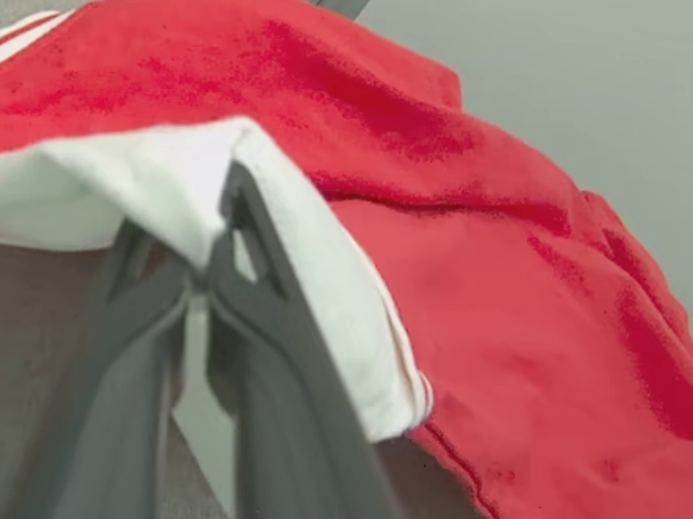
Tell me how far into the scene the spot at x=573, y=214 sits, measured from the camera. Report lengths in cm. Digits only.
47.9
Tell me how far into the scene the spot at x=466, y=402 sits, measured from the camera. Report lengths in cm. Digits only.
28.4
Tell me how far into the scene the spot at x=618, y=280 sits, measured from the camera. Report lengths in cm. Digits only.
42.9
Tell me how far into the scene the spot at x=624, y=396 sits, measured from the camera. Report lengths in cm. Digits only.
38.8
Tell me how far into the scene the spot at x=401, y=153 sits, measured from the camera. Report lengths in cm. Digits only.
33.0
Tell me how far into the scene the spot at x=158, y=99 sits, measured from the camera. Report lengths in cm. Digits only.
25.9
